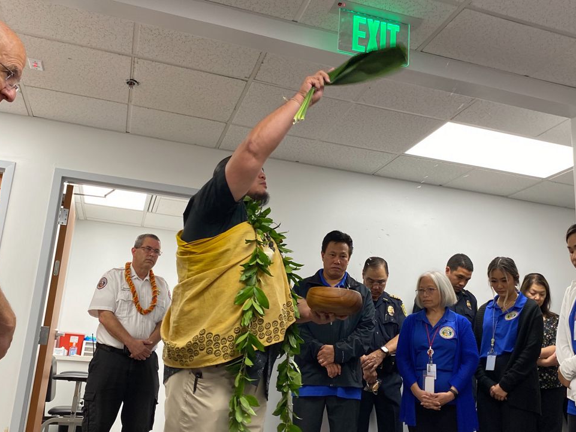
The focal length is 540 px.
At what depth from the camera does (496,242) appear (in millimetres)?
5655

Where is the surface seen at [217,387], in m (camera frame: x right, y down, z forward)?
(-0.21, 0.52, 1.64)

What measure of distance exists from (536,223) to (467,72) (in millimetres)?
3036

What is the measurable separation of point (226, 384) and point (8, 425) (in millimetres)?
3165

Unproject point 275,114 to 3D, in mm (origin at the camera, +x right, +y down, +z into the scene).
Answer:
(-38, -306, 1642)

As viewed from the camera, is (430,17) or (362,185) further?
(362,185)

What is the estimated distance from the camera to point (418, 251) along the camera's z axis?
5.38m

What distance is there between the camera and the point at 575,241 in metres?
2.73

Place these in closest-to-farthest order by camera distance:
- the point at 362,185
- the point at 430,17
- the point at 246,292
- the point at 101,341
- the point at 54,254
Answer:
the point at 246,292 < the point at 430,17 < the point at 101,341 < the point at 54,254 < the point at 362,185

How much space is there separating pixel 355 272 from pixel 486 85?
2.21m

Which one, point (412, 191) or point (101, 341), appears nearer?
point (101, 341)

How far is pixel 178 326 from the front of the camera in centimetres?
168

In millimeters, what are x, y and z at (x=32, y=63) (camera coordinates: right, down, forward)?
(-1742, -1039, 3740)

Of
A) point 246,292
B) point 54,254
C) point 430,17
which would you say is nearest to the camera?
point 246,292

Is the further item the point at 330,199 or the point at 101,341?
the point at 330,199

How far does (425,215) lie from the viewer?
550 centimetres

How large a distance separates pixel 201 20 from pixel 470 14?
149cm

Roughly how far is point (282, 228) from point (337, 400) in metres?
1.80

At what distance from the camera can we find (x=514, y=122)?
13.8 feet

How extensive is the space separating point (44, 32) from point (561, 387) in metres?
4.27

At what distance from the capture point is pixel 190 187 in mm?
4843

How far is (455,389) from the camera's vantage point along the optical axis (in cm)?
339

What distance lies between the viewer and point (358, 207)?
17.5ft
